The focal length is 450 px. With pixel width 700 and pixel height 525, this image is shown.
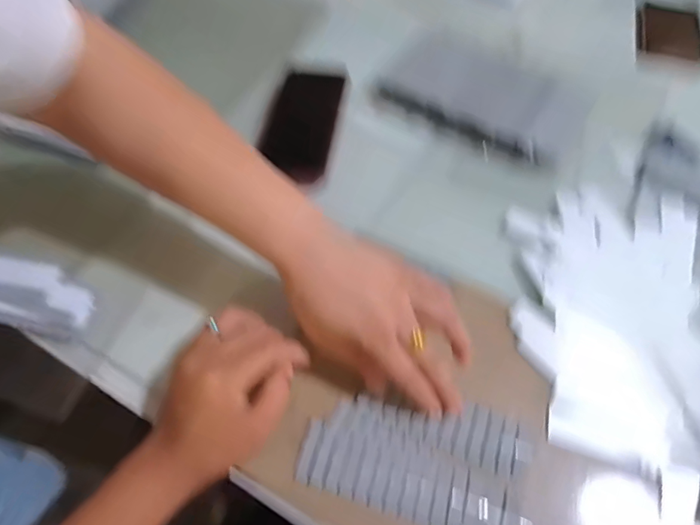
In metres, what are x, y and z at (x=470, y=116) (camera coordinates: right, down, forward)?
(0.132, -0.159, 0.494)

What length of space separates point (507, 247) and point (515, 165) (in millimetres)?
95

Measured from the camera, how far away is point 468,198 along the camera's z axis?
46.1cm

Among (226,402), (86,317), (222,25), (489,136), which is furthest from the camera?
(222,25)

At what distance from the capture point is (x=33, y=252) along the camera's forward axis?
39.2cm

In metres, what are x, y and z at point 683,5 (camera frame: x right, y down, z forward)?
(0.476, -0.367, 0.643)

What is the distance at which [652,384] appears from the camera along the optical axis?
0.356 m

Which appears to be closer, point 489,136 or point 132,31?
point 489,136

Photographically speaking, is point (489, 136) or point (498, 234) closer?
point (498, 234)

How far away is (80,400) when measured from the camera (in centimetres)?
94.2

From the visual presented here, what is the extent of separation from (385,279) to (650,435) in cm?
22.8

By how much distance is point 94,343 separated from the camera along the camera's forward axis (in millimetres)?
362

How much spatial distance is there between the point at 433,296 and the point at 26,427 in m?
0.931

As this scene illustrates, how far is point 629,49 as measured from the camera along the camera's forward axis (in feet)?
1.904

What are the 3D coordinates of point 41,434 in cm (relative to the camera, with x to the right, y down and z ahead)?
(-61.4, 34.3, 89.9)

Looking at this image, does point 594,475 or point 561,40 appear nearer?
point 594,475

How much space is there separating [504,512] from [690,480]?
13.3 cm

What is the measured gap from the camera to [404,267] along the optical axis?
0.333 meters

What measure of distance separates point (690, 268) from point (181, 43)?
0.932 m

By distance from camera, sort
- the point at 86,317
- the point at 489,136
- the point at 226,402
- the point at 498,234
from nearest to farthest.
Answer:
the point at 226,402, the point at 86,317, the point at 498,234, the point at 489,136

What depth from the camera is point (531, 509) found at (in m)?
0.308

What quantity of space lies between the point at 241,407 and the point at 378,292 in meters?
0.115

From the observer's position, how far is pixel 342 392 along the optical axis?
34.2 cm
